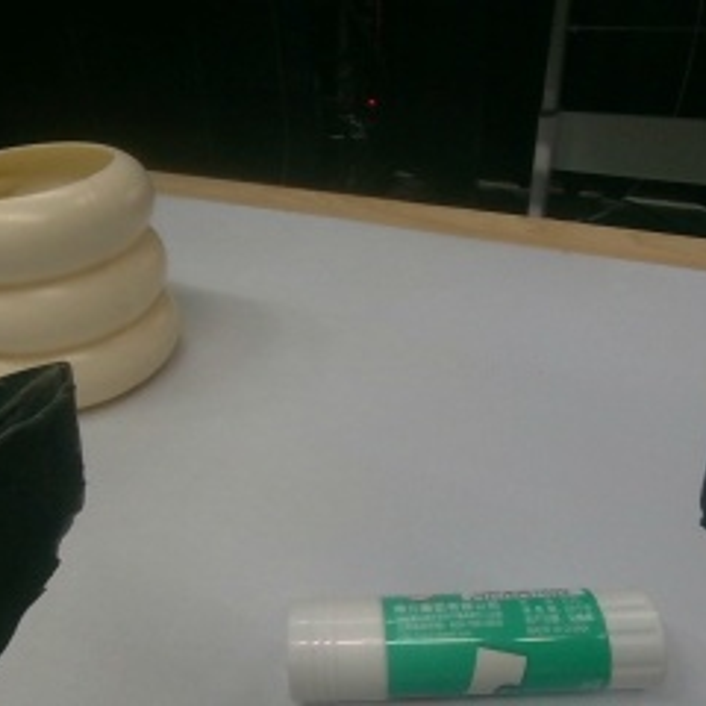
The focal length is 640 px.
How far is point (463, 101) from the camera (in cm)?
172.0
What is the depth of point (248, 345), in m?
0.329
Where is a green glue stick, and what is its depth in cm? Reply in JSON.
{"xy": [492, 642], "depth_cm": 16.2}
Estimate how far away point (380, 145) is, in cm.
201.5
